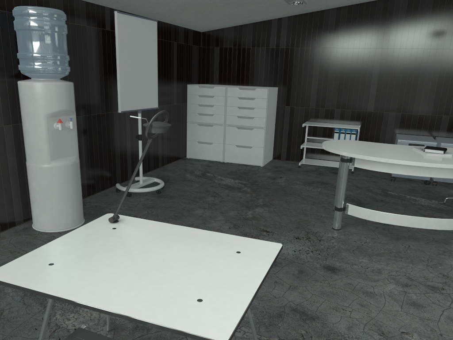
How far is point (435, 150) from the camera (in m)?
3.38
